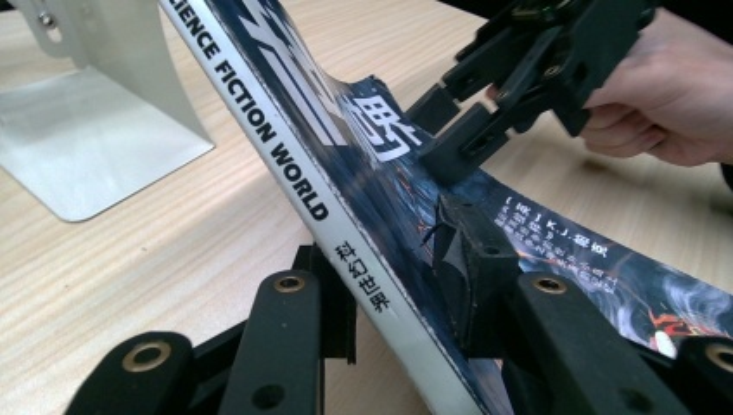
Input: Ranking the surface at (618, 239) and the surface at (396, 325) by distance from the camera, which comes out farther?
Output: surface at (618, 239)
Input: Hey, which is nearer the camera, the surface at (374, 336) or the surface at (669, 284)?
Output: surface at (374, 336)
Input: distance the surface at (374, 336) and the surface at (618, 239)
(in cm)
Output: 15.9
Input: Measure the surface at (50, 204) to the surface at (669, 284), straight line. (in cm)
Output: 31.1
